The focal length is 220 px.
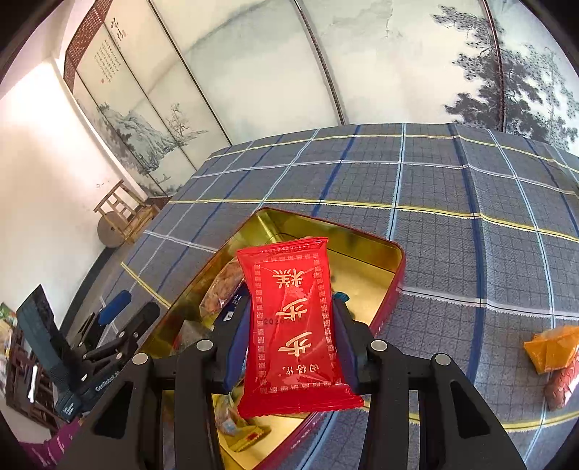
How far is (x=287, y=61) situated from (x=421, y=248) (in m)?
0.634

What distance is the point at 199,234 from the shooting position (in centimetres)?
37.5

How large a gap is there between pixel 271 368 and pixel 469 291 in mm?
185

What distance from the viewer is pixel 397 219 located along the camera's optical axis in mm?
240

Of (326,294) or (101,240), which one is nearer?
(326,294)

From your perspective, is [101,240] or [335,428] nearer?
[335,428]

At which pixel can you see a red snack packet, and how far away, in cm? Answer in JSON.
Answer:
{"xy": [295, 325], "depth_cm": 10.5}

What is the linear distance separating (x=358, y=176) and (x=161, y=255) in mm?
385

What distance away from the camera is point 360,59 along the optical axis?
1.347ft

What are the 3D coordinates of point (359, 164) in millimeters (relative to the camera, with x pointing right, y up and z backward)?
(114, 133, -338)

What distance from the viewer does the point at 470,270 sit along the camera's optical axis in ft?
0.538

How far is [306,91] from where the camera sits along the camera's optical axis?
560mm

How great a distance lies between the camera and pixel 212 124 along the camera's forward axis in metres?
0.817

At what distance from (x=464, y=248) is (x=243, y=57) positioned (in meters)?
0.768

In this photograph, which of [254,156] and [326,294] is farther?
[254,156]

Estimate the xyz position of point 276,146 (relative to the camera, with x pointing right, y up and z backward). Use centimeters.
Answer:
(-3.5, 24.4, -51.3)

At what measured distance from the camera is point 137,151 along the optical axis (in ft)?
4.023

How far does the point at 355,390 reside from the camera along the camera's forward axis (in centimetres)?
6.2
